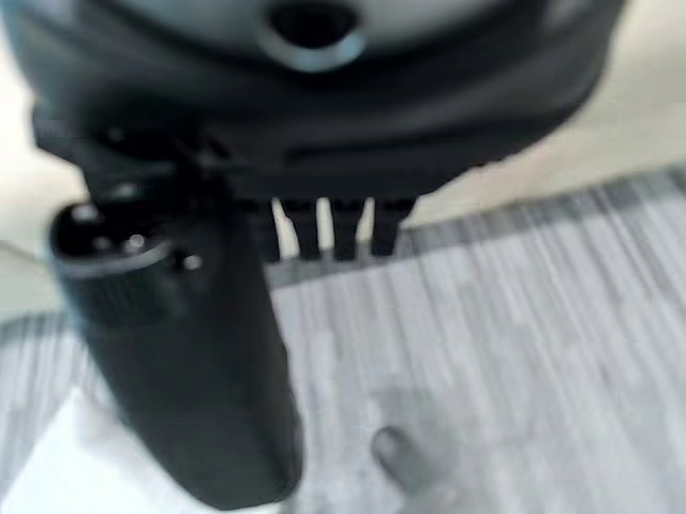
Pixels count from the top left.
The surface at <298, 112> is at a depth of 4.8 cm.
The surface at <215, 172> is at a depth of 6.1 cm.
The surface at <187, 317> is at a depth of 6.1 cm.
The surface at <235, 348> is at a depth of 6.9 cm.
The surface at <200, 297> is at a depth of 6.1 cm.
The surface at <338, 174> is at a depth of 6.2 cm.
